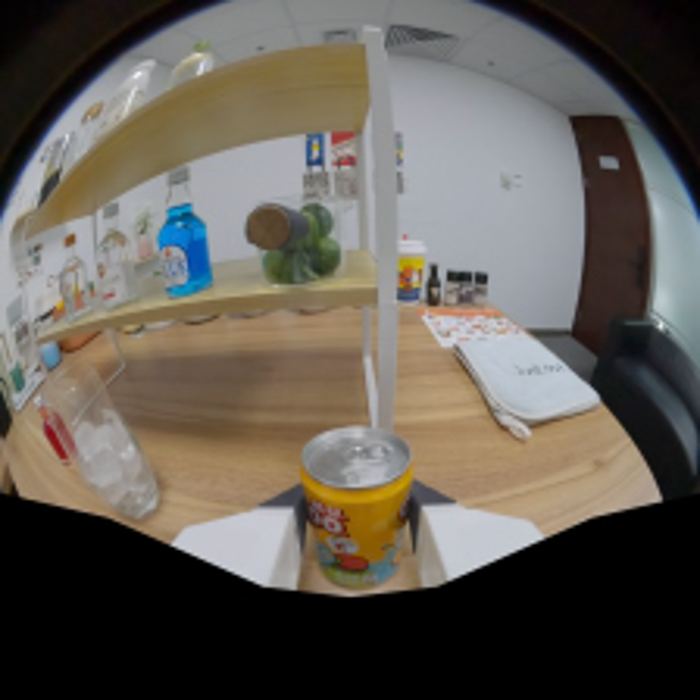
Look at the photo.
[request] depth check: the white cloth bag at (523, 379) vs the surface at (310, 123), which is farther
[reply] white cloth bag at (523, 379)
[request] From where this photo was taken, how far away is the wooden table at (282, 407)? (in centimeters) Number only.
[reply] 30.7
